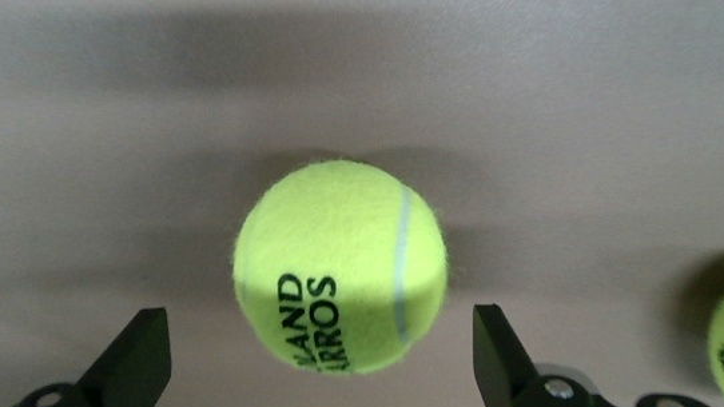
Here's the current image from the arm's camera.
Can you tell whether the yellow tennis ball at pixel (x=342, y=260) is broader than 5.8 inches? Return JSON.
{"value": false}
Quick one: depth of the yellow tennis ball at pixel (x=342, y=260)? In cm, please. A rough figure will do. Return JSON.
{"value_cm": 14}
